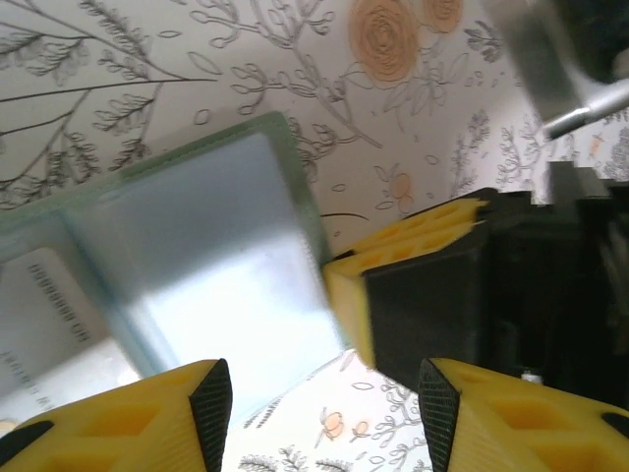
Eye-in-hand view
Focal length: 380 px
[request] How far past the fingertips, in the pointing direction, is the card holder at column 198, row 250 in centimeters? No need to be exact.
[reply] approximately 4 centimetres
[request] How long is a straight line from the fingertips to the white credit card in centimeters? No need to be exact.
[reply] approximately 8 centimetres
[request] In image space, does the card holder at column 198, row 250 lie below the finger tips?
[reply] no
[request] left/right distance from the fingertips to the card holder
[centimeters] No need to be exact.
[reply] left 4 centimetres
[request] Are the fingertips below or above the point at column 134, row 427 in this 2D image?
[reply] above
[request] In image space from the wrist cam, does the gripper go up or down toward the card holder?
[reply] up
